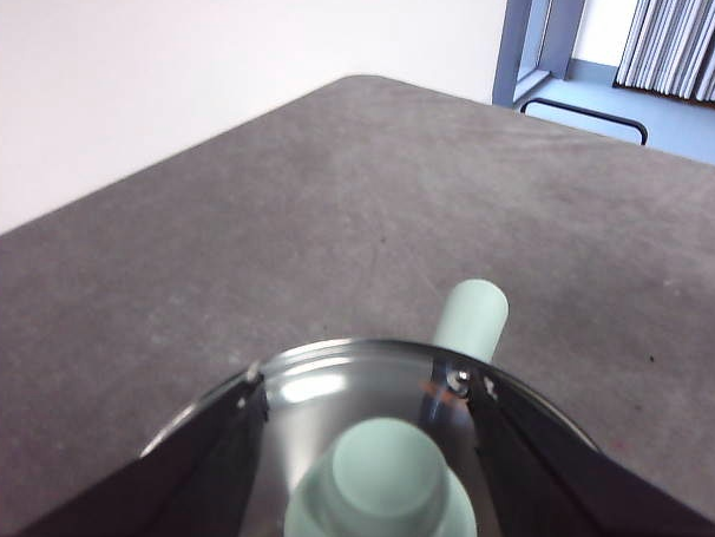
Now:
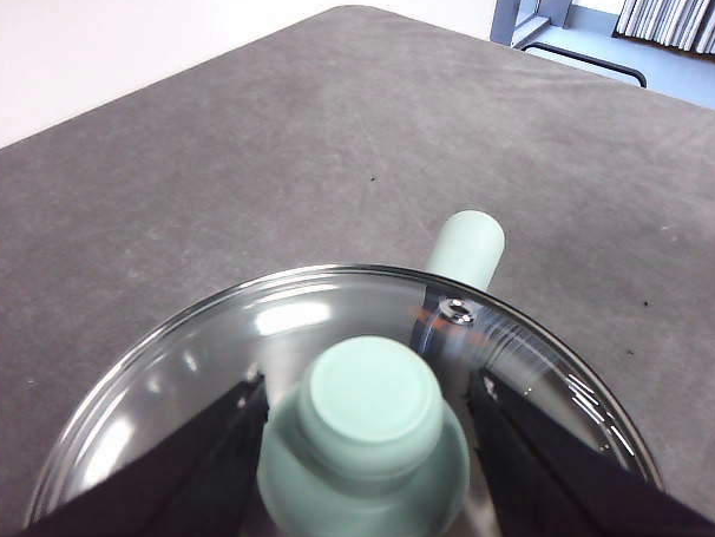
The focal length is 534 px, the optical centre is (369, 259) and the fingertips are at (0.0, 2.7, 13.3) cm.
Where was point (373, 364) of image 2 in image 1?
[387, 446]
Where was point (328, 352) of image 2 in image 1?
[347, 434]
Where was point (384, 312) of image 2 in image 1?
[396, 384]
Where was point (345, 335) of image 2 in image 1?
[360, 412]
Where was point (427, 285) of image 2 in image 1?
[435, 357]
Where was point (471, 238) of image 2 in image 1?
[476, 306]
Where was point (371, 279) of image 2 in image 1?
[382, 353]
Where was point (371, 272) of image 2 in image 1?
[382, 346]
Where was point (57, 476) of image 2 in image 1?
out of view
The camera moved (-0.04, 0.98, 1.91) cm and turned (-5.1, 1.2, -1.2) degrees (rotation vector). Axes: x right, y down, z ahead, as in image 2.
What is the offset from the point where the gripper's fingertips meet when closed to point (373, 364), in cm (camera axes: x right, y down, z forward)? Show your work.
In image 1: (387, 446)
Lens distortion: small, but the shift is too small to rely on once the turn is undone
Depth by eye ≈ 11.5 cm
Right of the camera = (x - centre x) × depth / focal length = (373 - 369) × 11.5 / 534 = 0.1 cm
Down from the camera = (y - centre y) × depth / focal length = (364 - 259) × 11.5 / 534 = 2.3 cm
From the fingertips = (right, down, depth) - fingertips = (0.1, 2.3, 11.5) - (0.0, 2.7, 13.3) = (0.1, -0.4, -1.8) cm
Between the fingers? maybe
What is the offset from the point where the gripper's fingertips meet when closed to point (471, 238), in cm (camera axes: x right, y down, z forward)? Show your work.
In image 1: (476, 306)
Lens distortion: small
Without the rotation = (476, 306) rotated by (5.1, -1.2, 1.2) degrees = (463, 260)
Disparity in y = 260 - 238 = 22 px
Pixels from centre = 260 - 259 = 1 px
Depth = (focal length × move down - pixels from centre × move ahead) / disparity = (534 × 0.98 - 1 × 1.91) / 22 = (523.32 - 1.91) / 22 = 521.41 / 22 = 23.7 cm
Right of the camera = (x - centre x) × depth / focal length = (471 - 369) × 23.7 / 534 = 4.5 cm
Down from the camera = (y - centre y) × depth / focal length = (238 - 259) × 23.7 / 534 = -0.9 cm
From the fingertips = (right, down, depth) - fingertips = (4.5, -0.9, 23.7) - (0.0, 2.7, 13.3) = (4.5, -3.6, 10.4) cm
Between the fingers? no
